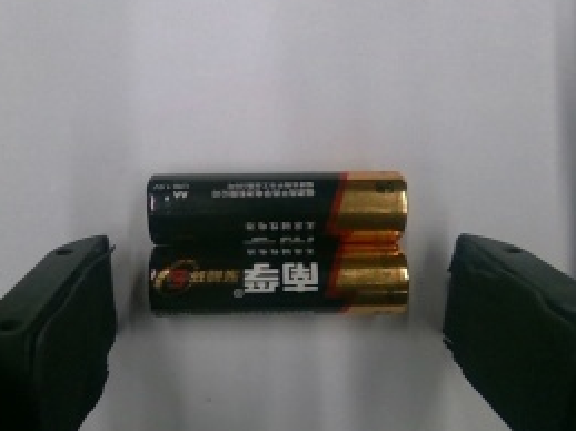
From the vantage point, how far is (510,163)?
0.110 metres

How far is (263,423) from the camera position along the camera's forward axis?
0.102 m

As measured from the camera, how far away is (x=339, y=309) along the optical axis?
93mm

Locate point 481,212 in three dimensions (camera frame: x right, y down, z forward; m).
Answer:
(0.041, -0.001, 0.109)

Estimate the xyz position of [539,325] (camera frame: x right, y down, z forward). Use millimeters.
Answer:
(35, 15, 70)

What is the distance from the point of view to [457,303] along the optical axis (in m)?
0.089

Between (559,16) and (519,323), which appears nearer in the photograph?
(519,323)

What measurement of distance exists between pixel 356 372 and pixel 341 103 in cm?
5.8

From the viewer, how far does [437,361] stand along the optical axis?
0.107m

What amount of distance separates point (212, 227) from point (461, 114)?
5.9 cm

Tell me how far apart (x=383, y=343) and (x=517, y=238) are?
0.120ft

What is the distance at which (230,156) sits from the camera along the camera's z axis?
10.4cm

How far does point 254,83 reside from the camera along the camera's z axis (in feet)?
0.343

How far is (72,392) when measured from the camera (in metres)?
0.067

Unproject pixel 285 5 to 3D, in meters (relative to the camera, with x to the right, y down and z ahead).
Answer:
(-0.001, -0.045, 0.106)

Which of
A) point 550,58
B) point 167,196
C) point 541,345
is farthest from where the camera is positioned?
point 550,58

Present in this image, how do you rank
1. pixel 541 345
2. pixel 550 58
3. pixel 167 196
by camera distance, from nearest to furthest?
pixel 541 345 < pixel 167 196 < pixel 550 58

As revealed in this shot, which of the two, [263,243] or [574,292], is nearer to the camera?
[574,292]

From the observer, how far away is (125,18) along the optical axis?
0.102m

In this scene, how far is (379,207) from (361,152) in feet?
0.058

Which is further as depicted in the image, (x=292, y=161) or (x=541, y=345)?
(x=292, y=161)

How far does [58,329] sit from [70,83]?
60 mm

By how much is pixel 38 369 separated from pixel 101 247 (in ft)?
0.097
